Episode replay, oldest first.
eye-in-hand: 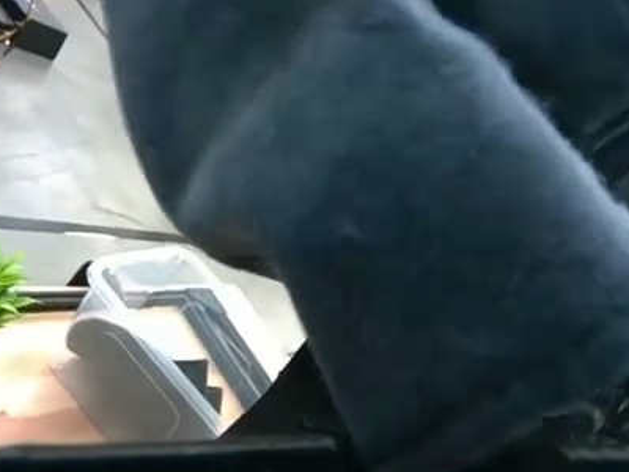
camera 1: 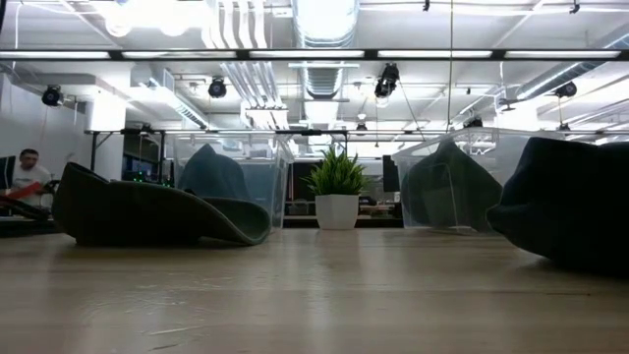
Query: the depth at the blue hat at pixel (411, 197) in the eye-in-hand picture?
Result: ~71 millimeters
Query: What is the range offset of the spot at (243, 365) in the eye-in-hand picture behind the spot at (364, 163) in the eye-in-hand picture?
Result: ~746 millimeters
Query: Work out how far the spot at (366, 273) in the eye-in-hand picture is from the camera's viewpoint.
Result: ~71 millimeters
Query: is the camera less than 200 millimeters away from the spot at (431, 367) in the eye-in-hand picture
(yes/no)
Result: Yes
